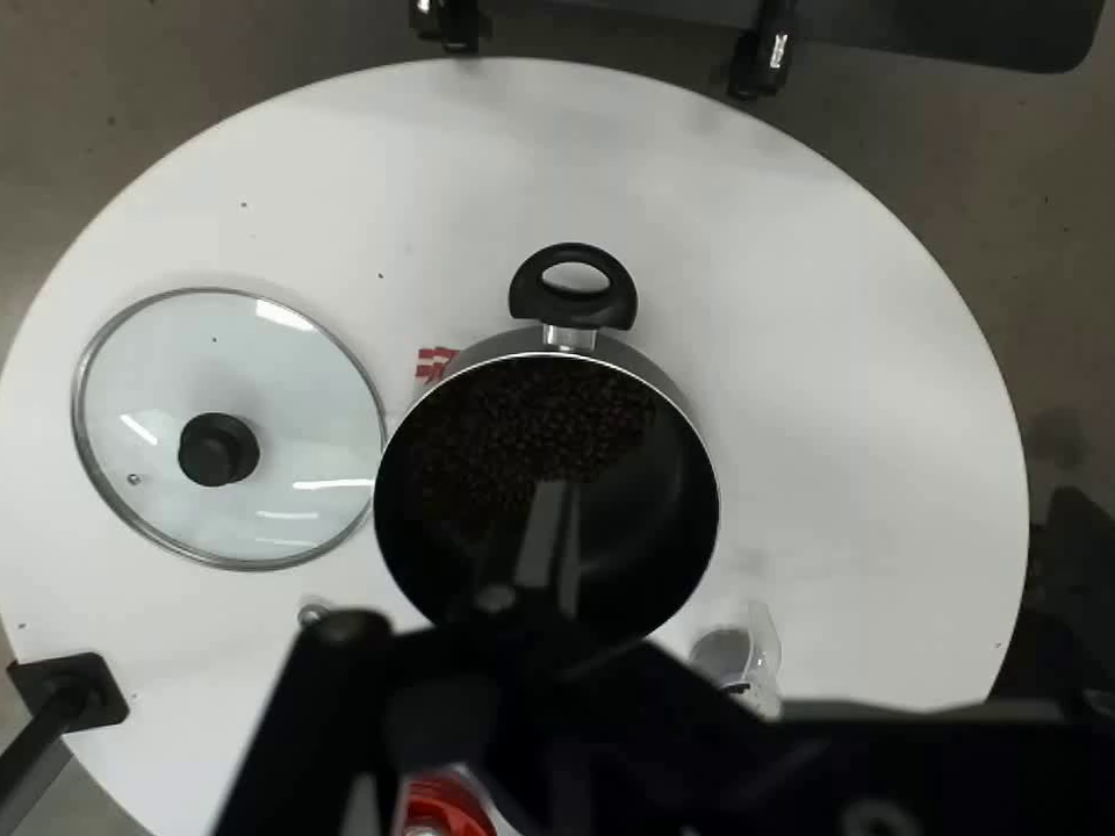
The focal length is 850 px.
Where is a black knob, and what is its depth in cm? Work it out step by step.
Position in the image: (220, 445)
Endpoints: (218, 413), (218, 485)
Apparent span = 485 - 413 = 72 px
Physical span ~ 5.5 cm
Depth = focal length * physical span / apparent span = 850 * 5.5 / 72 = 64.9 cm
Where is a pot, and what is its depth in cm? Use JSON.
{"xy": [549, 408], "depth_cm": 66.6}
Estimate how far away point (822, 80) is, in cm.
126.9
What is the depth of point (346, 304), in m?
0.653
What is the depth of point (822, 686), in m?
0.802
